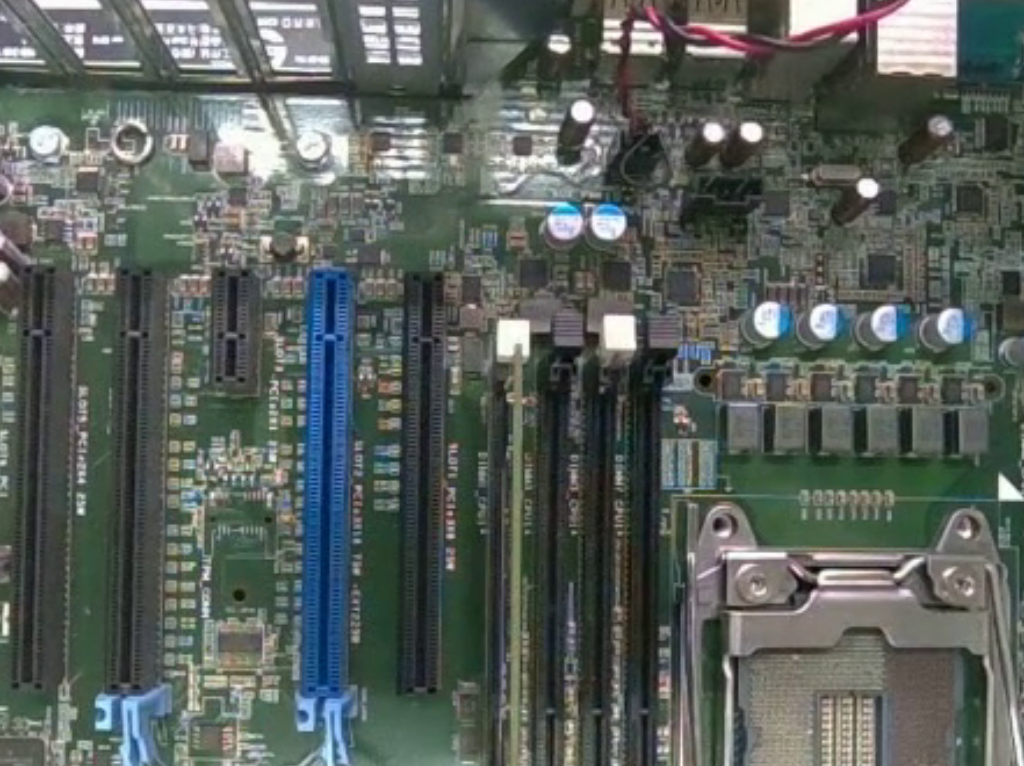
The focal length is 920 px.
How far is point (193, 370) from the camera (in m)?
0.20
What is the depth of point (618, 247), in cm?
20.5
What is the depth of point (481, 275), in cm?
20.3
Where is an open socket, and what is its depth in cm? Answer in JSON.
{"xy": [851, 713], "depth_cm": 20.0}
